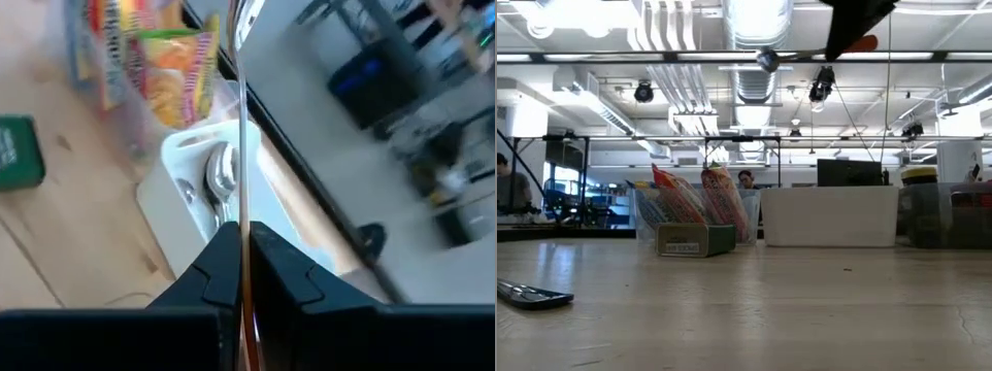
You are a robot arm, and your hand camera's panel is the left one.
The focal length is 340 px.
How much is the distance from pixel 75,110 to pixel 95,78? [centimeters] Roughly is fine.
4 cm
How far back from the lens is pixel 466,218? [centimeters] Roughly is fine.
289 cm
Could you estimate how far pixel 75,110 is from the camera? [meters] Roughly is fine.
0.33 m
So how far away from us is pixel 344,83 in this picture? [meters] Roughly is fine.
2.59 m
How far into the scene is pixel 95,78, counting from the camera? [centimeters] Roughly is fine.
32 cm
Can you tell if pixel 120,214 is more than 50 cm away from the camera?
No
